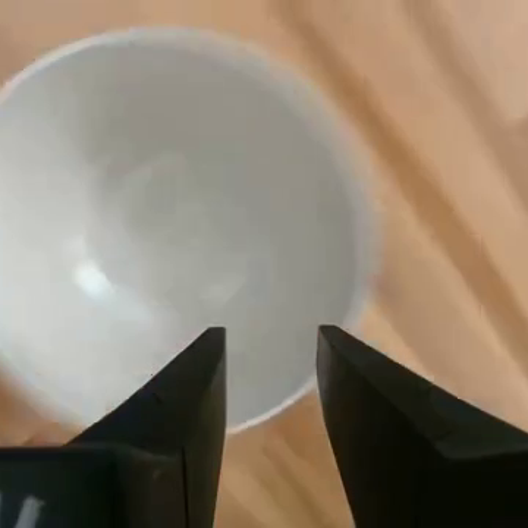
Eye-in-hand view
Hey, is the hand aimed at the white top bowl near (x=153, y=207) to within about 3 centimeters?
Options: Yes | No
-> No
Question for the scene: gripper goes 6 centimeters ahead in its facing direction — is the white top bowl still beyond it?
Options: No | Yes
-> Yes
